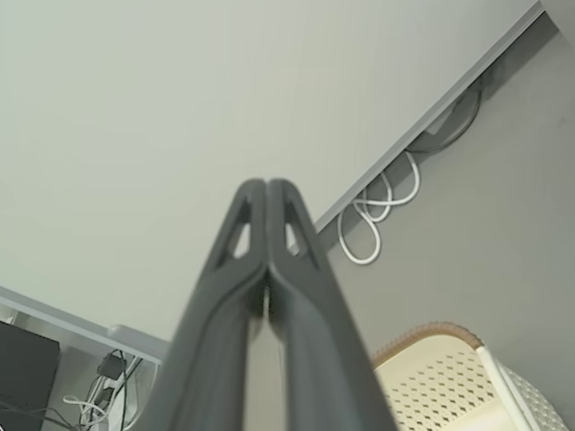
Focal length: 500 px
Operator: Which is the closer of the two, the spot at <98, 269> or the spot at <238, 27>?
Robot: spot at <238, 27>
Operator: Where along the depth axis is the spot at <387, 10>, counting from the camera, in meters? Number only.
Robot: 0.642
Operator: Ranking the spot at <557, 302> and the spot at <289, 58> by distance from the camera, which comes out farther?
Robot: spot at <289, 58>
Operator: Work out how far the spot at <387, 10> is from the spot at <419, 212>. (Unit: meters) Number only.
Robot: 0.319
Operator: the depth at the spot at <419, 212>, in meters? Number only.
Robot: 0.792
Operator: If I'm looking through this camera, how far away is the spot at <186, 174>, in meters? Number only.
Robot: 0.766
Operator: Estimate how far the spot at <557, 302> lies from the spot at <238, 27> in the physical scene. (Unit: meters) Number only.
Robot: 0.507
